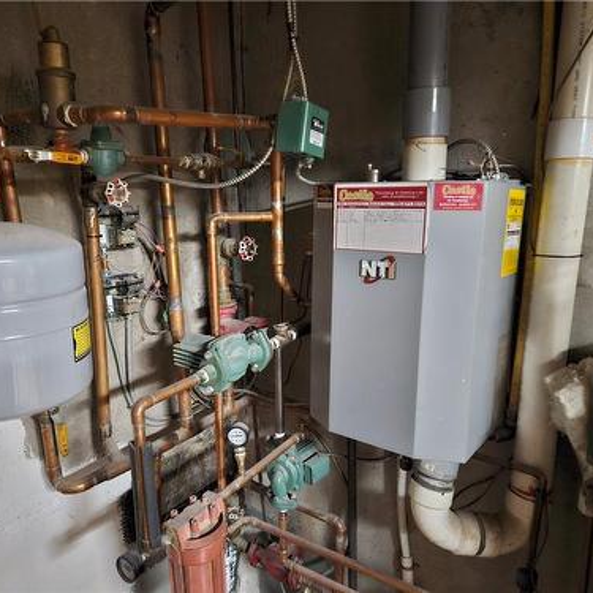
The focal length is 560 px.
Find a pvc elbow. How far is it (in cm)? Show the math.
Location: (470, 524)
Endpoints: (411, 509), (527, 535)
Size in the image = sqrt((527 - 411)**2 + (535 - 509)**2) = 119 px
Real size ~ 27.6 cm
Depth = focal length * real size / size in the image = 560 * 27.6 / 119 = 129.9 cm
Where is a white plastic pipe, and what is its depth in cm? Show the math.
Location: (404, 524)
Endpoints: (399, 464), (408, 582)
Size in the image = sqrt((408 - 399)**2 + (582 - 464)**2) = 118 px
Real size ~ 32.7 cm
Depth = focal length * real size / size in the image = 560 * 32.7 / 118 = 155.2 cm
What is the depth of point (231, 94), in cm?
169.3
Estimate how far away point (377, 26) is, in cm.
141.6
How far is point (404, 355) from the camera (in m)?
1.148
